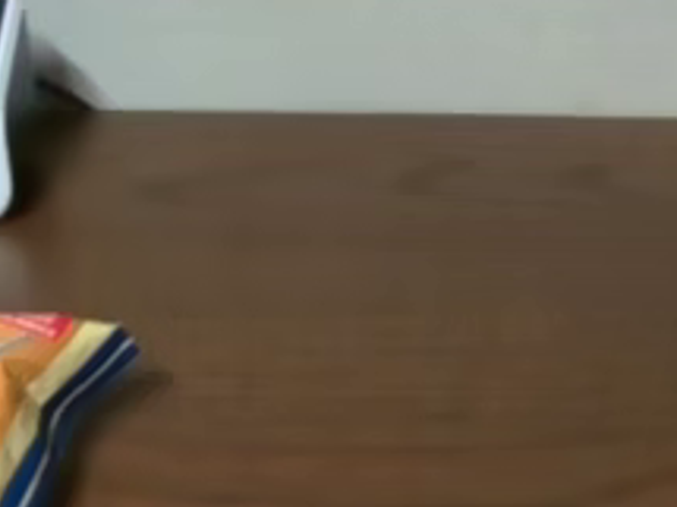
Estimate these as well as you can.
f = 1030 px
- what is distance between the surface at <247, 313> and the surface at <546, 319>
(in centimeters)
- A straight line from the surface at <247, 313> to the surface at <546, 319> would be 12.7 cm long.
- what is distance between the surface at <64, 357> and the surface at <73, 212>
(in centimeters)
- A straight line from the surface at <64, 357> to the surface at <73, 212> would be 18.8 cm long.
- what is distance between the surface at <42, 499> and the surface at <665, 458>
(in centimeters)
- A straight line from the surface at <42, 499> to the surface at <665, 458> would be 21.0 cm long.
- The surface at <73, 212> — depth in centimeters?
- The picture puts the surface at <73, 212> at a depth of 51.5 cm.
